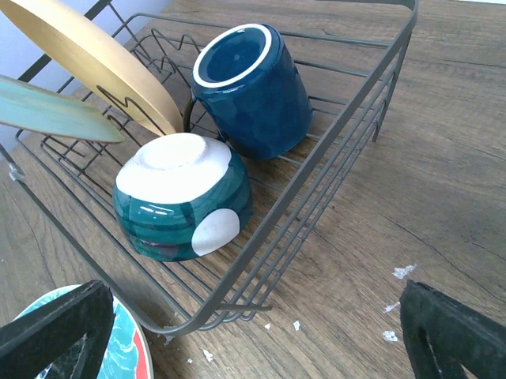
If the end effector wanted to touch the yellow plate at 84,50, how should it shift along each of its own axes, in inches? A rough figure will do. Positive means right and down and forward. [-5, -3, 7]
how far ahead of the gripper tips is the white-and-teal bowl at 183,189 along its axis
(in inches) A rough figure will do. 5
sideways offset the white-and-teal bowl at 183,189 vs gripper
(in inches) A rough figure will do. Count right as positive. -2
